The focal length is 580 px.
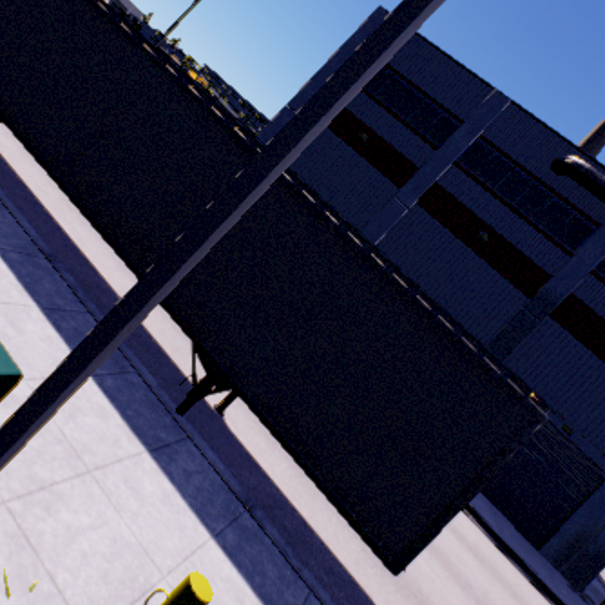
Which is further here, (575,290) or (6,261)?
(575,290)

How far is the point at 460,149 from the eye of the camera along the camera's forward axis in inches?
1129

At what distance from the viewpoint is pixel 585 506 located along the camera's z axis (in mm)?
27004

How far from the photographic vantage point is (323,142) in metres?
30.5

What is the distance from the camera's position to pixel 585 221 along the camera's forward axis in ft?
90.3

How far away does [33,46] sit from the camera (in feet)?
32.3

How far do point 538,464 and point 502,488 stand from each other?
1912 mm

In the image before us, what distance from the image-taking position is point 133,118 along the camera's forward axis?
30.4 ft

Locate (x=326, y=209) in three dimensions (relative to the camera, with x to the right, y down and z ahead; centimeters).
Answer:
(36, -143, 849)

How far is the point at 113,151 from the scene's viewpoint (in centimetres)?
931

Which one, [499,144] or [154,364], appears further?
[499,144]

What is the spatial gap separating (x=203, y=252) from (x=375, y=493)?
5.00m

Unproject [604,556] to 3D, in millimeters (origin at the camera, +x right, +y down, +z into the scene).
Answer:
(12302, 10060, 26581)

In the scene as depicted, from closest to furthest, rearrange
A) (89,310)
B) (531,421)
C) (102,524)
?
(102,524)
(531,421)
(89,310)

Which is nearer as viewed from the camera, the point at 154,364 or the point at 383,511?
the point at 383,511

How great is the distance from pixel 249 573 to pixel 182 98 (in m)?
6.80

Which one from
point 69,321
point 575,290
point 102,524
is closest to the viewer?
point 102,524

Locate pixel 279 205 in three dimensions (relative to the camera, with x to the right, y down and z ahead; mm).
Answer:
(-348, -1505, 8613)

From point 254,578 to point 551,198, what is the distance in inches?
1005

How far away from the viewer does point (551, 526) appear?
27.6 meters

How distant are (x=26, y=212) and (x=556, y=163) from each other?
2430 centimetres

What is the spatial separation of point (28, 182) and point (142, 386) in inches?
264

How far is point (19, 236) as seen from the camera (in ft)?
30.3
